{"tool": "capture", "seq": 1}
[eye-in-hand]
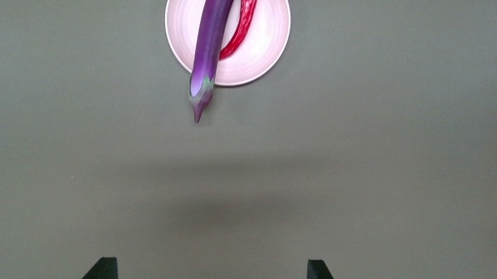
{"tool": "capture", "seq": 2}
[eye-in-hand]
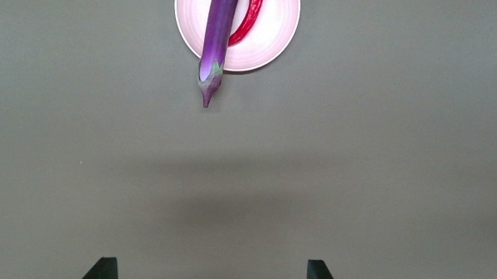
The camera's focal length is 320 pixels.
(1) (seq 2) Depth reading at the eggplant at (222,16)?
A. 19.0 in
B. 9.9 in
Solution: A
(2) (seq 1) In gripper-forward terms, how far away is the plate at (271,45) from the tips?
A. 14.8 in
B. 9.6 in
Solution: A
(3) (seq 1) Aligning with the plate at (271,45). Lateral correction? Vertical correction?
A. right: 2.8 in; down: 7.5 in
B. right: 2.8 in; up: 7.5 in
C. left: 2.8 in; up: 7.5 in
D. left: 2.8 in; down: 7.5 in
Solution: B
